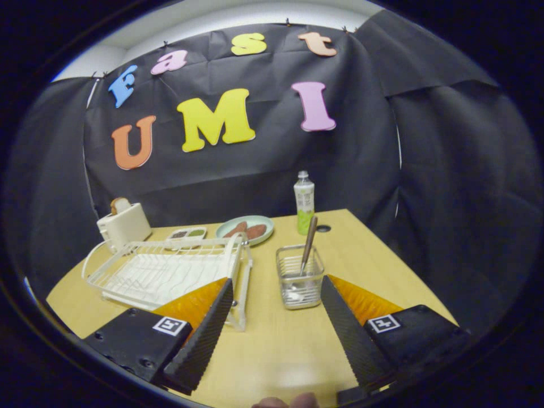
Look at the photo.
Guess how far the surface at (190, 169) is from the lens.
77.4cm.
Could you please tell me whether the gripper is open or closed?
The gripper is open.
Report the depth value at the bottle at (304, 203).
51.4cm.
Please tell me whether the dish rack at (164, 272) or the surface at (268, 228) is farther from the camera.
The surface at (268, 228).
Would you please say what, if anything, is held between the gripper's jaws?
The gripper isn't holding anything.
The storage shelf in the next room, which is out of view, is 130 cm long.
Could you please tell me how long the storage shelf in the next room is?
130 cm
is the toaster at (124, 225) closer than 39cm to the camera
No.
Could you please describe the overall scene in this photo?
A gripper reaches over a light wooden table that holds a white dish rack, a wire basket with utensils, a bottle, a plate of food and a white toaster. Behind the table, black fabric is hung up with colourful letters spelling "Fast UMI" on it.
